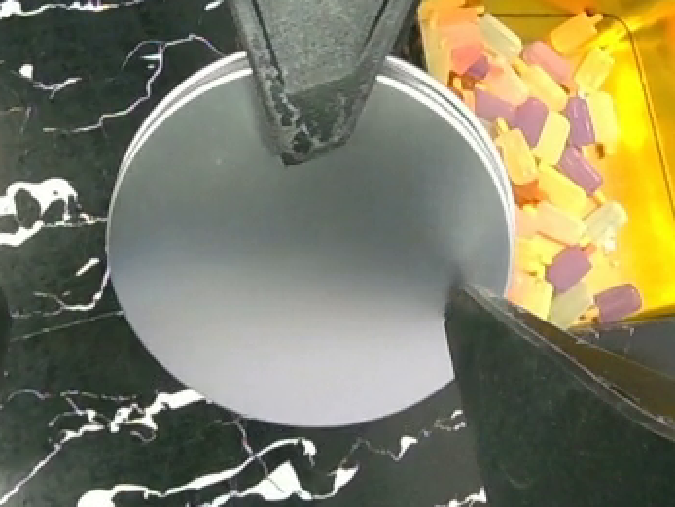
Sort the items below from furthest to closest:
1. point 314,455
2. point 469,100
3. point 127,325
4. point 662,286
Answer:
point 662,286, point 469,100, point 314,455, point 127,325

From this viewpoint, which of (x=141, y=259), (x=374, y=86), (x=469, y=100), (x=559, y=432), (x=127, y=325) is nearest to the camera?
(x=559, y=432)

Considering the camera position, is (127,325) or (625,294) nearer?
(127,325)

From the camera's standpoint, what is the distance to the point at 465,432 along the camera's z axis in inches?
14.62

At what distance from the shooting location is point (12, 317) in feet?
0.98

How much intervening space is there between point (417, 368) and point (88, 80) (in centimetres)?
22.5

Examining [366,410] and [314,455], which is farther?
[314,455]

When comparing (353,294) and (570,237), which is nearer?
(353,294)

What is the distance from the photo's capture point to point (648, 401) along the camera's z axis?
0.10m

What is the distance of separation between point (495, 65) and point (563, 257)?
0.10m

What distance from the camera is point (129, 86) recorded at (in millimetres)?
334

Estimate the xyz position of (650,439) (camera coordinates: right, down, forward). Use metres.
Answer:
(0.032, 0.019, 0.084)

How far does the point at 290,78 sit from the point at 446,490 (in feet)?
0.91

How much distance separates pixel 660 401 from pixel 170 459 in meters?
0.26

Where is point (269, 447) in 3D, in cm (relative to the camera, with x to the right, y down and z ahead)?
(-3.0, 8.4, 33.3)

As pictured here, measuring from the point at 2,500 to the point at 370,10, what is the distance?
0.25m

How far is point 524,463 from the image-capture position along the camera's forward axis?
0.389ft

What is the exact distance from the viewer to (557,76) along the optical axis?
0.42m

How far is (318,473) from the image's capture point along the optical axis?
340mm

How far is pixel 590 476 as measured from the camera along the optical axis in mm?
97

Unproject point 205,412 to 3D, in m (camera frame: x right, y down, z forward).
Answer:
(-0.057, 0.068, 0.325)

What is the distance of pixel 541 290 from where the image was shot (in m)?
0.39

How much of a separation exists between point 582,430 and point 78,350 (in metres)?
0.25
